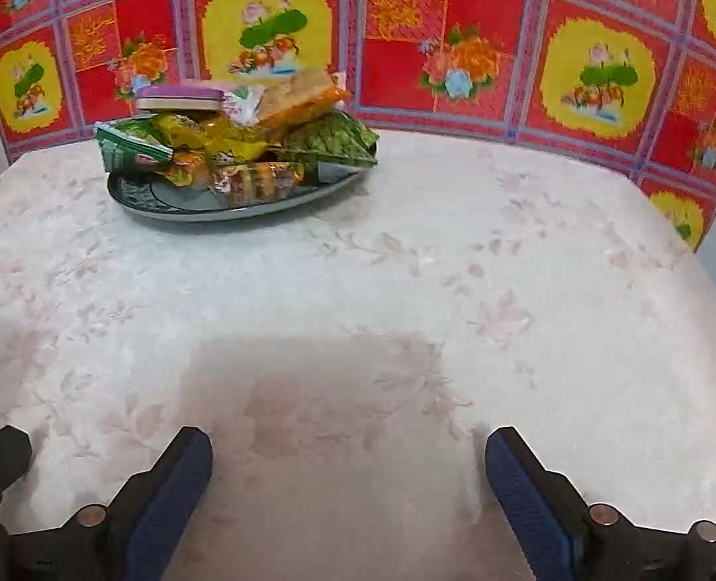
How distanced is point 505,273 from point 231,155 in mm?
151

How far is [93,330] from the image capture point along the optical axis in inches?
5.87

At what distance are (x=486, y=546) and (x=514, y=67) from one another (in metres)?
0.342

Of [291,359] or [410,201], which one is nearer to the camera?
[291,359]

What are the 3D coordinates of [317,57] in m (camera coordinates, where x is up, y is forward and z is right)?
(0.198, 0.304, -0.033)

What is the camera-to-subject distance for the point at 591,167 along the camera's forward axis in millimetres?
298

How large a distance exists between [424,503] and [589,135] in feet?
1.180

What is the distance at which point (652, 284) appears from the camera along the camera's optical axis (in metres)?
0.180

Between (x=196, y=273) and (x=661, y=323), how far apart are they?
226 mm

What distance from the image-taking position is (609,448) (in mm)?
115

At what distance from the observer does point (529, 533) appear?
0.250 ft

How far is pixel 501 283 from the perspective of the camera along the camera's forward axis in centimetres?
17.8

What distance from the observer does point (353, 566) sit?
0.091 meters

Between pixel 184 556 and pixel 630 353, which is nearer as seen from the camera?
pixel 184 556

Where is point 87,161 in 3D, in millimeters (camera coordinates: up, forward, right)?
(120, 291, -238)

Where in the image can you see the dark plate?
(190, 204)

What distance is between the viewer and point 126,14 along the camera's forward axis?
26.6cm

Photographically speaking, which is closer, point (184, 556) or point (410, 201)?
point (184, 556)
